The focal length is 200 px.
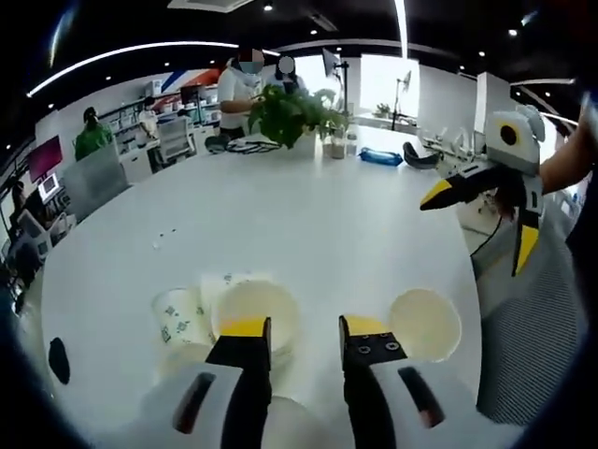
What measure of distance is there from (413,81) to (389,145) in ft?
15.633

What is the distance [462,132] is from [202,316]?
477.5 cm

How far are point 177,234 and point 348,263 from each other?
0.346 metres

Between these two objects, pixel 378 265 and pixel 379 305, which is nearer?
pixel 379 305

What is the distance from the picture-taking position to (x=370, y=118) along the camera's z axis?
3.111 metres

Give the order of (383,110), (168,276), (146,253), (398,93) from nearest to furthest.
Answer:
(168,276) → (146,253) → (398,93) → (383,110)

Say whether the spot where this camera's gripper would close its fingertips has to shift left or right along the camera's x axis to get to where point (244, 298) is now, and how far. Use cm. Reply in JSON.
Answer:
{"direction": "left", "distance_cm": 4.8}

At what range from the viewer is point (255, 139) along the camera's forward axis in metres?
1.120

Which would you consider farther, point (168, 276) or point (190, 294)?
point (168, 276)

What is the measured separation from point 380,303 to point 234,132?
148.5 cm

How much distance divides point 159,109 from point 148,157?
2.973 meters

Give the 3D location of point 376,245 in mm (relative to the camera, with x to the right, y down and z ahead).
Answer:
(127, 38, 333)

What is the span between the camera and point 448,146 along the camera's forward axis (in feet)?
10.549

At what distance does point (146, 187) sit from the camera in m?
0.612

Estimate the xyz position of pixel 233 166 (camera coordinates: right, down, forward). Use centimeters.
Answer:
(-27.5, -22.4, 70.8)

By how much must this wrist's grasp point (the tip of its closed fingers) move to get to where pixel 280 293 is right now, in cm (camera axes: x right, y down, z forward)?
(-1.8, 0.9, 3.8)

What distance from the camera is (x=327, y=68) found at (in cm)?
156.0

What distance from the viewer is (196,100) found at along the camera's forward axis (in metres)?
2.884

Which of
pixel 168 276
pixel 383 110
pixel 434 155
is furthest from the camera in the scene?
pixel 383 110

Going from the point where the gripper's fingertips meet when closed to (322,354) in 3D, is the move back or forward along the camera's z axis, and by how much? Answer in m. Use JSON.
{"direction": "forward", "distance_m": 0.061}

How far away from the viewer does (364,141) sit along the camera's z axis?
3.447 ft

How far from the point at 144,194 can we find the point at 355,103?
551.1 cm

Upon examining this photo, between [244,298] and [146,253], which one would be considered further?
[146,253]

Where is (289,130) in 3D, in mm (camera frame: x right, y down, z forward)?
(-55, -342, 667)

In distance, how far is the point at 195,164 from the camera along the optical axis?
78.5 centimetres

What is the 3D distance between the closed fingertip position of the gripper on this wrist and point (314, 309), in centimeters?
12.7

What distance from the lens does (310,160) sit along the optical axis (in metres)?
0.727
